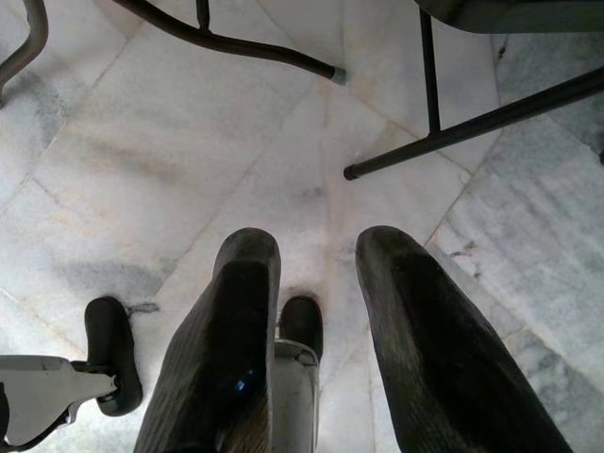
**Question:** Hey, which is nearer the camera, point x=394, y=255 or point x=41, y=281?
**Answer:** point x=394, y=255

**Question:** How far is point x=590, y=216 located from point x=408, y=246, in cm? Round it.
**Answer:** approximately 73 cm

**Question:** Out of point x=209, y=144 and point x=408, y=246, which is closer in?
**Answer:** point x=408, y=246

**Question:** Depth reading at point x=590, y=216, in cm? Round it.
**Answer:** approximately 65 cm

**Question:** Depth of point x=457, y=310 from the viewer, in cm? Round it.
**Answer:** approximately 7 cm

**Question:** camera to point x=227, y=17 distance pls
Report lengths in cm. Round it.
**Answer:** approximately 69 cm

